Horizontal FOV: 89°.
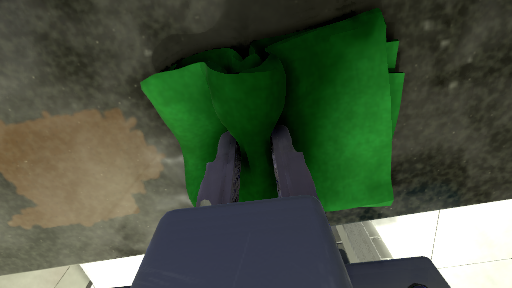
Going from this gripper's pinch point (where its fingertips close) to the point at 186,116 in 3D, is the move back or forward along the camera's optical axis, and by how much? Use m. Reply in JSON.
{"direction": "back", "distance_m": 0.018}

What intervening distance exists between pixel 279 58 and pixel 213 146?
0.222 feet

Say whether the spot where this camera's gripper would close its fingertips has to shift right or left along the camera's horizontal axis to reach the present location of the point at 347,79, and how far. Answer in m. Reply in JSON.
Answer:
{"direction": "right", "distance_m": 0.052}

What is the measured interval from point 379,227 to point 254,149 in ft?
4.534

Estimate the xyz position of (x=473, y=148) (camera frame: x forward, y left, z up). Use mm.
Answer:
(194, -161, -3)

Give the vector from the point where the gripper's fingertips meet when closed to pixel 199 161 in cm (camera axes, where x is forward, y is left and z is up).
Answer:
(0.2, 3.6, -1.4)

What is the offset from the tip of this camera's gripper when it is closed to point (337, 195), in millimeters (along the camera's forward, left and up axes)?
(6, -55, -37)

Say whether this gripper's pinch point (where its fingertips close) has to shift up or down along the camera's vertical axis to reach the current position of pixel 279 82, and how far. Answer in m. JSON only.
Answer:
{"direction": "up", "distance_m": 0.027}

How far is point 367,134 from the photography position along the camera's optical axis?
162mm

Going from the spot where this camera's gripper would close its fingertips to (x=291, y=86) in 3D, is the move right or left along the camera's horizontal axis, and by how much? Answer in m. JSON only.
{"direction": "right", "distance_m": 0.021}

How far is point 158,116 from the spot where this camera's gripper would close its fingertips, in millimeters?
68

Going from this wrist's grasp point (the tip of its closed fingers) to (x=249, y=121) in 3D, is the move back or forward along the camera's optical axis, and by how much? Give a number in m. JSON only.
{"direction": "back", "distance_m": 0.042}

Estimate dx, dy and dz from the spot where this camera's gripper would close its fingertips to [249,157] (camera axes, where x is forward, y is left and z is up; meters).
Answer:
(-0.029, 0.003, -0.010)

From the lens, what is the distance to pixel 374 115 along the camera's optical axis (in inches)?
6.12

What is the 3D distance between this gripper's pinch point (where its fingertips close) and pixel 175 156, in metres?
0.063

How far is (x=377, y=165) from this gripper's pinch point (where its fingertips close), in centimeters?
8.1

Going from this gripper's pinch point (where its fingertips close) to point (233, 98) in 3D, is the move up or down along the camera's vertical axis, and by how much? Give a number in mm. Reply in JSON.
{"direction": "up", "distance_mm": 18}

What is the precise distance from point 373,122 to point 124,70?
0.513ft

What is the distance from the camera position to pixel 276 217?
0.148 feet

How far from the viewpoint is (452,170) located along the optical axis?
20.2 centimetres
